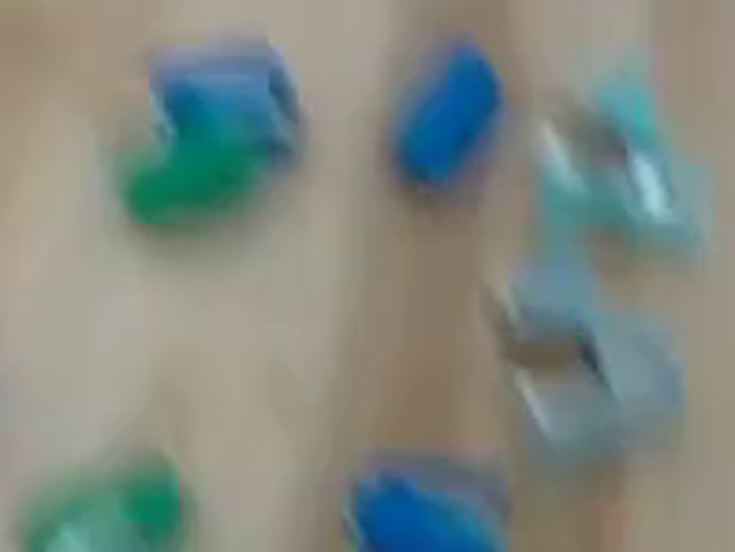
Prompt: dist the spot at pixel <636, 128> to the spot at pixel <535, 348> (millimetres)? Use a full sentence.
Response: The 3D distance between the spot at pixel <636, 128> and the spot at pixel <535, 348> comes to 79 millimetres.

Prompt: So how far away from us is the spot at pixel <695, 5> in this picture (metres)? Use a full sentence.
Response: The distance from the camera to the spot at pixel <695, 5> is 0.418 metres.

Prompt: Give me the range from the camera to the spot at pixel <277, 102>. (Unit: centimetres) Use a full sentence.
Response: The spot at pixel <277, 102> has a depth from the camera of 35.9 centimetres.

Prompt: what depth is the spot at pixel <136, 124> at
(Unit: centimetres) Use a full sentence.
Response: Looking through the camera, the spot at pixel <136, 124> is about 36.8 centimetres away.

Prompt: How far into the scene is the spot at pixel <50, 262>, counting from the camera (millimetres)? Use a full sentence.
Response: The spot at pixel <50, 262> appears at a camera distance of 338 millimetres.

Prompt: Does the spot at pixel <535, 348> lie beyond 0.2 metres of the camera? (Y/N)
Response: Y

